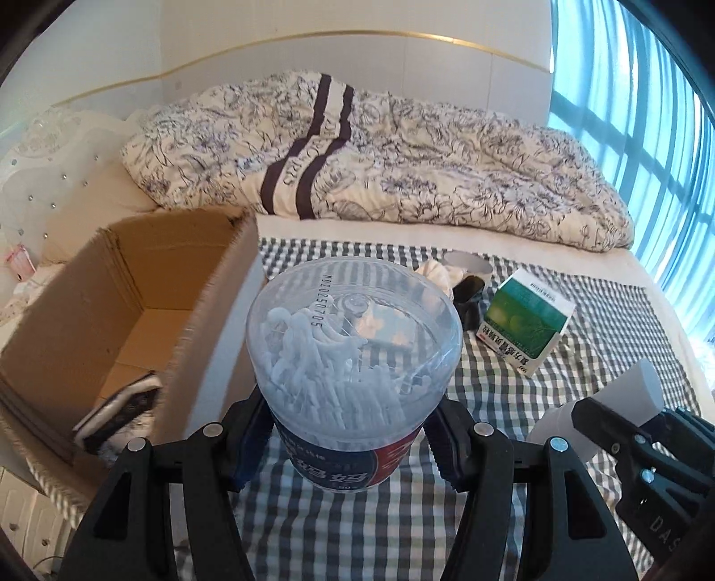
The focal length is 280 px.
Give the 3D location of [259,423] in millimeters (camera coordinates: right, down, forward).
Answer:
(-29, 39, 84)

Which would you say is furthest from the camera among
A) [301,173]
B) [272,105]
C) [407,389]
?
[272,105]

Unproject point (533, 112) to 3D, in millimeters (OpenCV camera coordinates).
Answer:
(899, -932, 841)

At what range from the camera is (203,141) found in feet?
2.005

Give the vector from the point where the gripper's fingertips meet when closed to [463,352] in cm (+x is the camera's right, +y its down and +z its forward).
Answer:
(13.5, 1.8, 16.5)

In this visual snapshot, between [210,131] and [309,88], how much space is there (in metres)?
0.333

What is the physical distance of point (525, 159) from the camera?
571mm

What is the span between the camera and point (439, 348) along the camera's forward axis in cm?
7.6

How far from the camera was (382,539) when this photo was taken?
0.514 ft

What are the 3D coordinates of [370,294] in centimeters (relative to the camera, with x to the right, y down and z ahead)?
(0.7, -0.4, 8.5)

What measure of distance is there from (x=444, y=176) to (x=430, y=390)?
585 mm

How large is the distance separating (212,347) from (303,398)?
114mm

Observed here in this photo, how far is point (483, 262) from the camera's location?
38.7 cm

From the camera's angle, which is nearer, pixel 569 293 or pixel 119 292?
pixel 119 292

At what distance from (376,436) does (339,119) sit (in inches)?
35.43

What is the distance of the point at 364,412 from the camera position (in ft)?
0.221

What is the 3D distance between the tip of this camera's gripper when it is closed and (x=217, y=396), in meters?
0.090

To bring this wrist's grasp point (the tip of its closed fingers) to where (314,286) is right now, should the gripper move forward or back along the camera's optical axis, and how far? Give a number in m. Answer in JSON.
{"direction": "back", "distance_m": 0.043}

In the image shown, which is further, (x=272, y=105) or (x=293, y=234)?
(x=272, y=105)

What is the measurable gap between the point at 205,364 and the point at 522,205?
0.619 metres

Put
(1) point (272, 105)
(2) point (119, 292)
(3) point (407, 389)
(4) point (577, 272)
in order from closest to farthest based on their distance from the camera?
(3) point (407, 389) < (2) point (119, 292) < (4) point (577, 272) < (1) point (272, 105)

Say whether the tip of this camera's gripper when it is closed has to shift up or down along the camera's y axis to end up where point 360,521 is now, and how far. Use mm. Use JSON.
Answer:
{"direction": "down", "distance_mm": 135}

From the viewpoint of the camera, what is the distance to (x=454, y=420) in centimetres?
8.0

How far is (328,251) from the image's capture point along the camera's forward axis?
0.452 m

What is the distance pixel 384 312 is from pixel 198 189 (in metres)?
0.699

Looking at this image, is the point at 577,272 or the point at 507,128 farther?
the point at 507,128

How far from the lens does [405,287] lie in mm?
88
